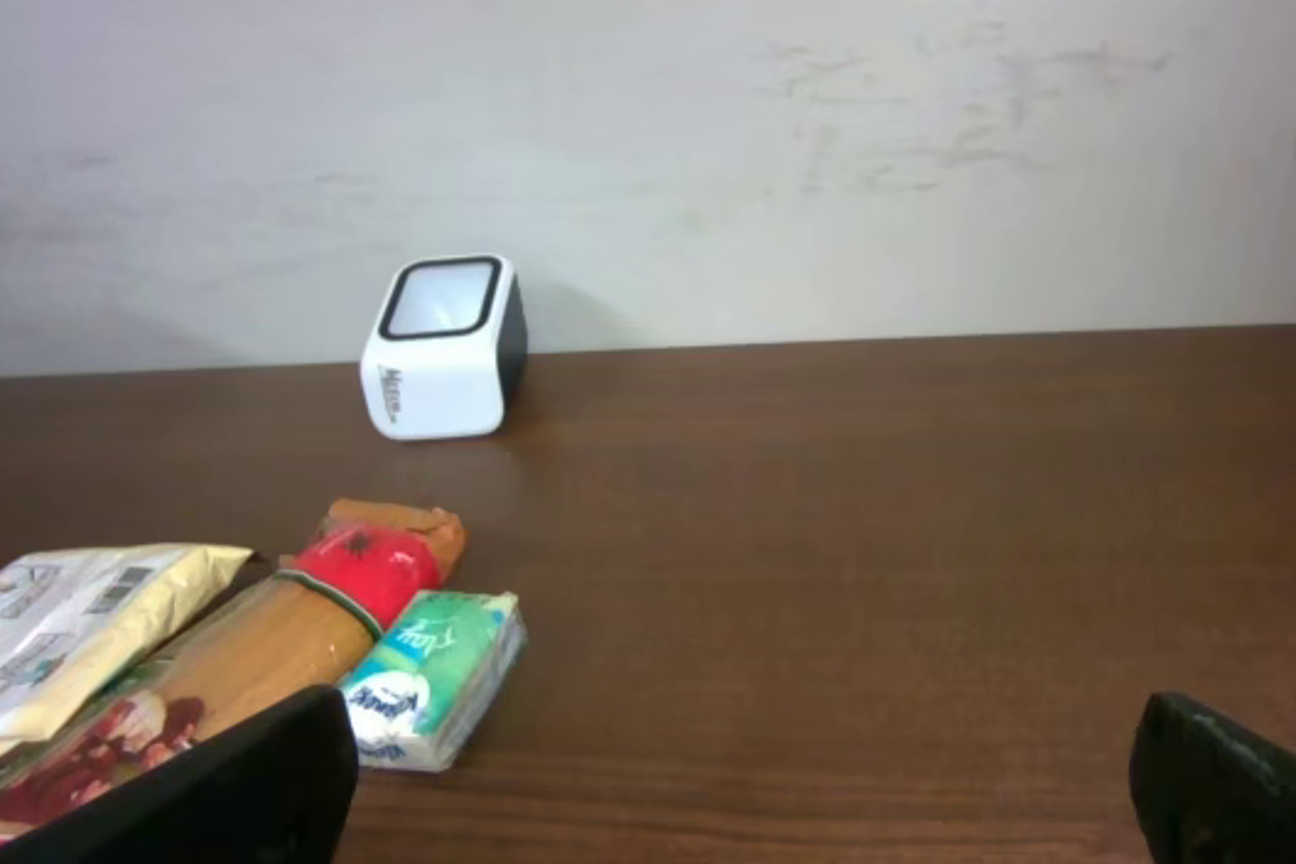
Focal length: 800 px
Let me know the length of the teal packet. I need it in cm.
approximately 7.6 cm
